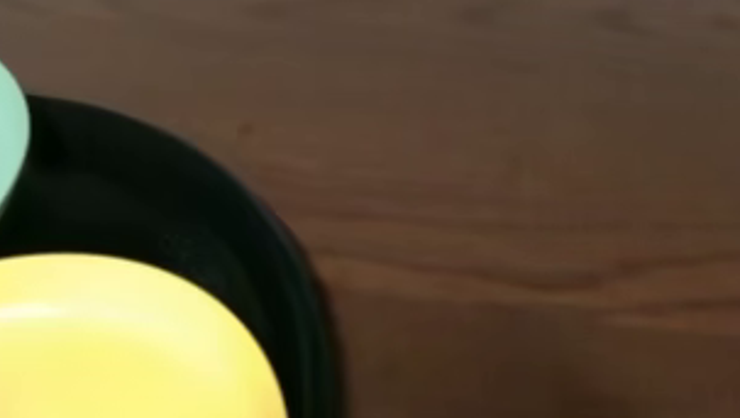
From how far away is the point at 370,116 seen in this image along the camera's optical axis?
42.5cm

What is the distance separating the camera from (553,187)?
0.387m

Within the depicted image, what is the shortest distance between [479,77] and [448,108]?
41 mm

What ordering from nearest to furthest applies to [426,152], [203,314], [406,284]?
[203,314], [406,284], [426,152]

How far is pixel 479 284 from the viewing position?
1.100ft

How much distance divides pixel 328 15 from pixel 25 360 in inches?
11.94

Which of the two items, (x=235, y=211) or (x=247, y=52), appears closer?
(x=235, y=211)

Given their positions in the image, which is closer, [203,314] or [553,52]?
[203,314]

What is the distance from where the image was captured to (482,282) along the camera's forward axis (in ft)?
1.104

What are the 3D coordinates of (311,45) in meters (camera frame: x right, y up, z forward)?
(-0.036, 0.101, 0.481)

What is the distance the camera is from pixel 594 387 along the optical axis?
0.299m

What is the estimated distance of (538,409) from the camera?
11.45 inches

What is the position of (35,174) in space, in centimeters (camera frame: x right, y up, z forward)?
(-15.5, 1.6, 36.3)

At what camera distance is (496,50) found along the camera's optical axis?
487 mm

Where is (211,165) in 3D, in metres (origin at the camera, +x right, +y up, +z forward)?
(-0.071, 0.020, 0.351)

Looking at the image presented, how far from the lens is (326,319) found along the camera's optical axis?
316 millimetres

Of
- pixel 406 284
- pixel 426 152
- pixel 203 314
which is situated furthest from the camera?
pixel 426 152

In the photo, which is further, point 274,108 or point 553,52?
point 553,52

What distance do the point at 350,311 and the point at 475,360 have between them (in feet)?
0.170

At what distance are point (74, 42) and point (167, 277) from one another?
0.779 ft

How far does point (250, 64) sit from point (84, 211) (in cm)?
15.1

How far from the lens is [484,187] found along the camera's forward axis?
0.384m

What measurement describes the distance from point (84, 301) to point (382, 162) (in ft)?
0.523
